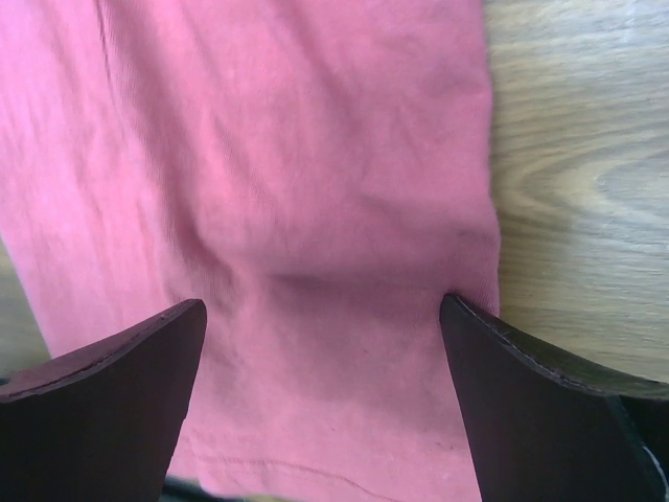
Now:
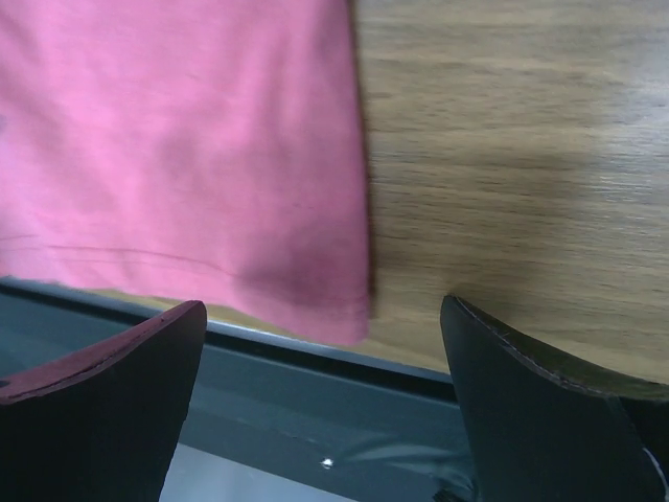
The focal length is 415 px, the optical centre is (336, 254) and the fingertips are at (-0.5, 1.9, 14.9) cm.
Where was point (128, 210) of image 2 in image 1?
[277, 429]
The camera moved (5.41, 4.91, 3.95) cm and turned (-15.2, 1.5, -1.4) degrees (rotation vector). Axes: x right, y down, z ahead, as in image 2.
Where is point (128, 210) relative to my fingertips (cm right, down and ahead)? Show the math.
Same point in image 1: (277, 429)
Lens distortion: small
Corrected for the turn = (277, 429) rotated by (15.2, -1.5, 1.4) degrees = (268, 309)
Shift in x = 268 - 128 = 140 px
Pixels from centre = 268 - 336 = -68 px
Depth = (focal length * move right - pixels from centre * move ahead) / shift = (415 * 5.41 - (-68) * 3.95) / 140 = (2245.15 - (-268.6)) / 140 = 2513.75 / 140 = 18.0 cm
Right of the camera = (x - centre x) * depth / focal length = (128 - 336) * 18.0 / 415 = -9.0 cm
Down from the camera = (y - centre y) * depth / focal length = (210 - 254) * 18.0 / 415 = -1.9 cm
Offset = (right, down, depth) - fingertips = (-9.0, -1.9, 18.0) - (-0.5, 1.9, 14.9) = (-8.5, -3.8, 3.1) cm
Would the fingertips close on that exact spot? no
